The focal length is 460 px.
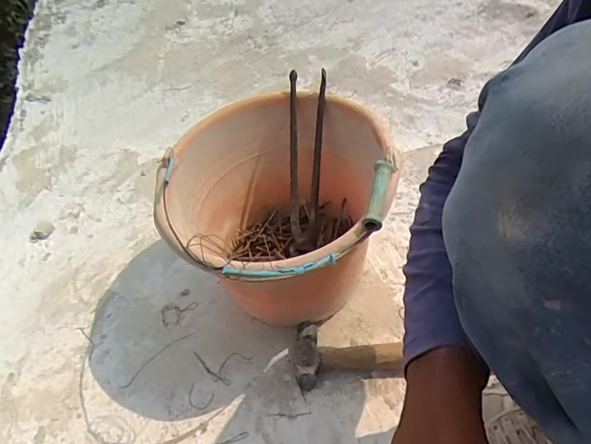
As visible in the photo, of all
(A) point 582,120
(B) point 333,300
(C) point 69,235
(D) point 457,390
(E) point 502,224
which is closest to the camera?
(A) point 582,120

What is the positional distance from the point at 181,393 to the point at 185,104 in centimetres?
60.6

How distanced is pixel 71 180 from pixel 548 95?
796mm

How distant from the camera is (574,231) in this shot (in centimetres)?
14.9

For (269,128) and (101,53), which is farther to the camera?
(101,53)

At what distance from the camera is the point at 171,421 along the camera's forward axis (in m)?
0.530

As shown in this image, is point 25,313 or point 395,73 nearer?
point 25,313

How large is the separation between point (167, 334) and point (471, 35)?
37.87 inches

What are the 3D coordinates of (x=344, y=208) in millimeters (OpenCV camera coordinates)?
(70, -19, 655)

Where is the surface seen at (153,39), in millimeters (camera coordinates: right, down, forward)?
(-333, -428, 1091)

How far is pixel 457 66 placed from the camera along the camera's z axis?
39.02 inches

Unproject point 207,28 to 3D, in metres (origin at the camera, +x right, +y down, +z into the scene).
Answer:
(-0.227, -0.499, 1.194)

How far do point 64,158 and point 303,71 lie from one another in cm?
51.4

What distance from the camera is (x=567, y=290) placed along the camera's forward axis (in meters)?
0.158

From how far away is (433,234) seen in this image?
1.088ft

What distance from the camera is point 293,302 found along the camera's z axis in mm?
552

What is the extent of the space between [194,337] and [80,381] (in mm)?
144

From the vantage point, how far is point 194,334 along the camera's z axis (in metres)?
0.599

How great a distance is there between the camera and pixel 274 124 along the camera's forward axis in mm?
631

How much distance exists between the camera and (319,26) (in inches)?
46.82

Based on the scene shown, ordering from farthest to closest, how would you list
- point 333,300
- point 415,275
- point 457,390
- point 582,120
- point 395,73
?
point 395,73 → point 333,300 → point 415,275 → point 457,390 → point 582,120

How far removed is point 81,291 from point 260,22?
0.853 meters

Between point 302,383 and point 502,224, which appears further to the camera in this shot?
point 302,383
